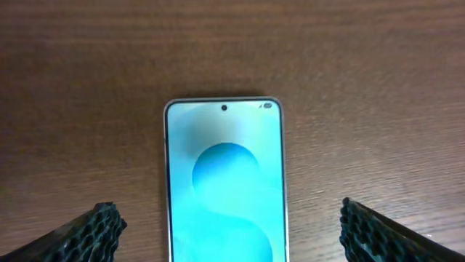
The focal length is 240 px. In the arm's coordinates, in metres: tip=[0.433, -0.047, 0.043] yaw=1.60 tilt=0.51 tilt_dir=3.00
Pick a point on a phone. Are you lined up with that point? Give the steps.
Phone: at (225, 141)
Going straight down, the gripper lands at: (224, 191)
Offset right in the picture: about 0.000 m
Offset up in the picture: about 0.029 m
Picture right, in the arm's axes = (cos(yaw), sin(yaw)) = (cos(1.60), sin(1.60)) = (-0.029, 1.000)
Picture up, in the arm's axes = (-sin(yaw), cos(yaw)) = (-1.000, -0.029)
Move = offset right * picture right + offset up * picture up = 0.000 * (-0.029, 1.000) + 0.029 * (-1.000, -0.029) = (-0.029, -0.001) m
Goal = tip + move = (0.433, -0.047) + (-0.029, -0.001) = (0.404, -0.048) m
Distance to move = sqrt((-0.029)^2 + (-0.001)^2) = 0.029 m
Lined up (within 0.02 m)? 0.029 >= 0.02, so no
